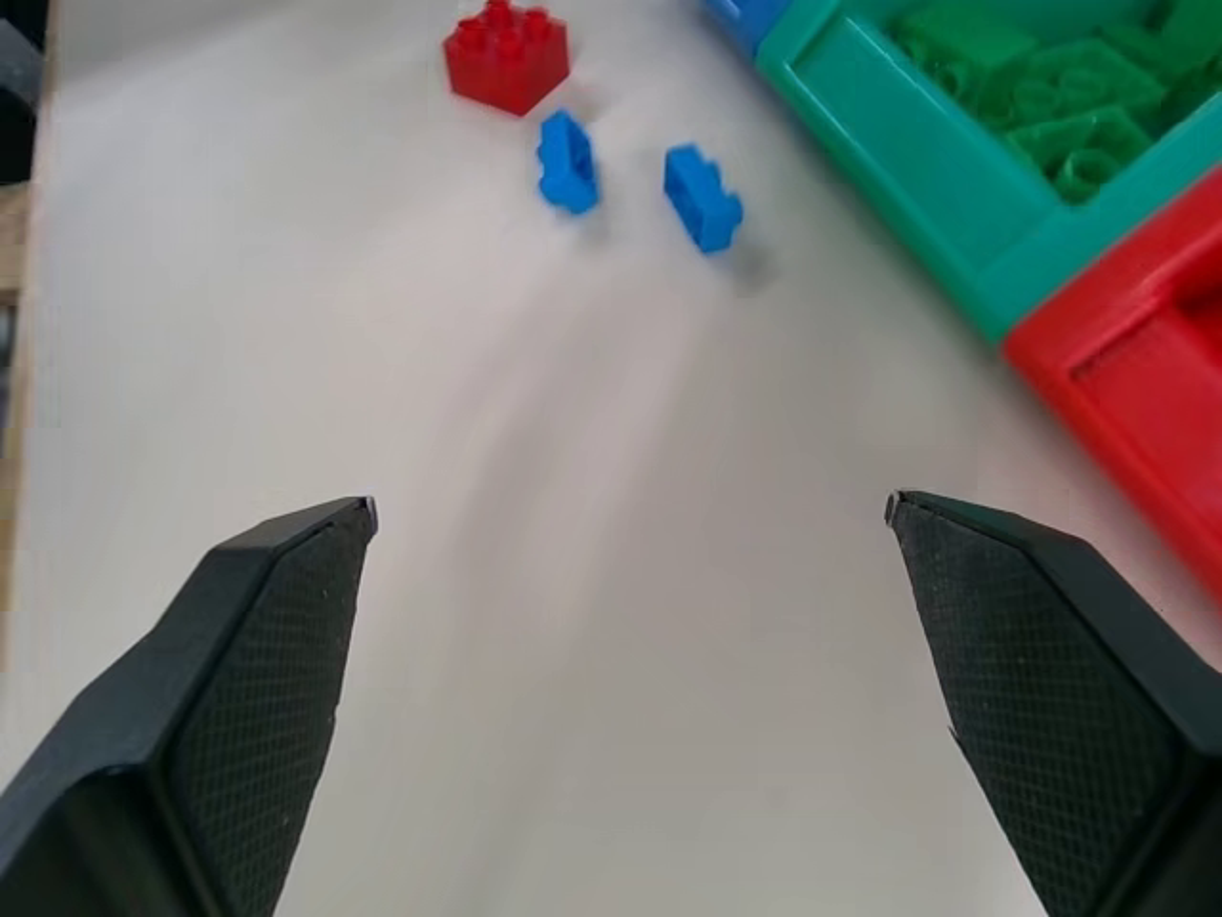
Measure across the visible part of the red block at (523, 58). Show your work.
Real size ≈ 4.0 cm
Endpoints: (451, 33), (566, 74)
Size in the image = sqrt((566 - 451)^2 + (74 - 33)^2) = 122 px
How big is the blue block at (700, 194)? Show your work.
Real size ≈ 3.2 cm
Endpoints: (672, 149), (730, 242)
Size in the image = sqrt((730 - 672)^2 + (242 - 149)^2) = 110 px
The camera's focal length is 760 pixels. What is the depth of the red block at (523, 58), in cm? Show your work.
Depth = focal length * real size / size in the image = 760 * 4.0 / 122 = 24.9 cm
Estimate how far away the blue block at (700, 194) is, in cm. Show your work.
Depth = focal length * real size / size in the image = 760 * 3.2 / 110 = 22.1 cm
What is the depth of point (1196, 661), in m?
0.061
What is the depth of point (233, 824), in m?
0.062
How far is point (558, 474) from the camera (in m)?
0.179
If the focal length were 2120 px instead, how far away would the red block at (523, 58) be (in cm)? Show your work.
Depth = focal length * real size / size in the image = 2120 * 4.0 / 122 = 69.5 cm
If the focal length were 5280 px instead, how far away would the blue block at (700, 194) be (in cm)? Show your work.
Depth = focal length * real size / size in the image = 5280 * 3.2 / 110 = 153.6 cm
